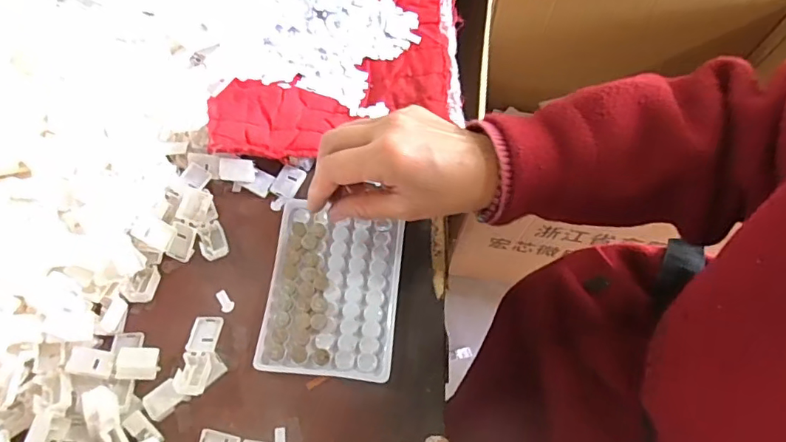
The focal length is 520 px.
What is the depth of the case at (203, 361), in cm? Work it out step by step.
Opposite edges: (221, 317), (191, 396)
Real span: about 5.9 cm
Apparent span = sqrt((221 - 191)^2 + (396 - 317)^2) = 85 px
Depth = focal length * real span / apparent span = 520 * 5.9 / 85 = 36.1 cm
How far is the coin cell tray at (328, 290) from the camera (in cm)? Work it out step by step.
Opposite edges: (305, 200), (287, 373)
Real span: about 12.7 cm
Apparent span = sqrt((305 - 287)^2 + (373 - 200)^2) = 174 px
Depth = focal length * real span / apparent span = 520 * 12.7 / 174 = 38.0 cm
